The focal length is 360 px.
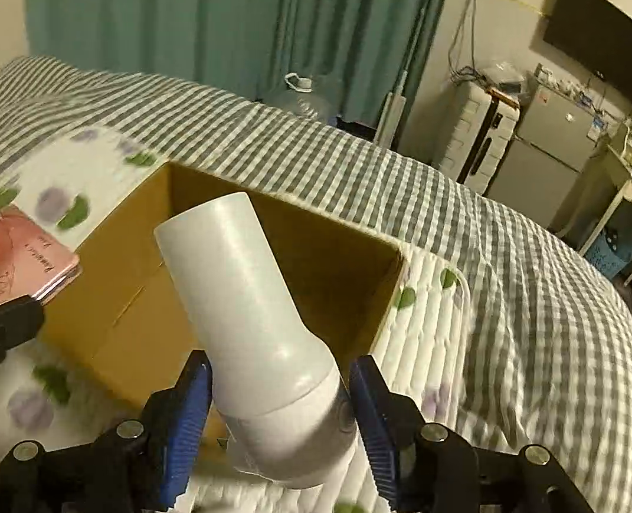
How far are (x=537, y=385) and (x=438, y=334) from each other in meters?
0.12

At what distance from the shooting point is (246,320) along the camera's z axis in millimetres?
101

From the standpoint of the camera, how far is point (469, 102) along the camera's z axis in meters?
1.45

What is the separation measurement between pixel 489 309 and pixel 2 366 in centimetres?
49.5

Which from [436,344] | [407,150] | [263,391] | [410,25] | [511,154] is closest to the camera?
[263,391]

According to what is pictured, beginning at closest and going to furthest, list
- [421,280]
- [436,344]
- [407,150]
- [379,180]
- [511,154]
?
[436,344] < [421,280] < [379,180] < [511,154] < [407,150]

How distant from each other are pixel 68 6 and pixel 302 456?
1.27 metres

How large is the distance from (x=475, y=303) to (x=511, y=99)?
1.45 metres

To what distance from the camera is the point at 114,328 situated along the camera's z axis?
307 millimetres

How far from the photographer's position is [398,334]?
347mm

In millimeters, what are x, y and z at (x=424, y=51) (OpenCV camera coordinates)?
(634, -1153, 1755)

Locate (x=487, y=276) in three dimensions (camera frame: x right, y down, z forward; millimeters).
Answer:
(208, 22, 405)

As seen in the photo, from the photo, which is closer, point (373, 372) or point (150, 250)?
point (373, 372)

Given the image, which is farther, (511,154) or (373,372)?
(511,154)

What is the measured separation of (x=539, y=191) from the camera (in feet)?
5.23

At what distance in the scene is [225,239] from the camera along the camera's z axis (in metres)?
0.10

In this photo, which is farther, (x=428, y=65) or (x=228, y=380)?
(x=428, y=65)

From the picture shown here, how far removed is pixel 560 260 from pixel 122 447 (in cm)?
57.0

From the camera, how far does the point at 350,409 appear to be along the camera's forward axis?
11.2 cm

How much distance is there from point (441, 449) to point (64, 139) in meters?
0.49

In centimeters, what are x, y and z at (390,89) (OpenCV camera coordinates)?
(46.3, -100.2, 200.0)

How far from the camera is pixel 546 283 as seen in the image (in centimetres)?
38.6

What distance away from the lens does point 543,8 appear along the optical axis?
129.2cm
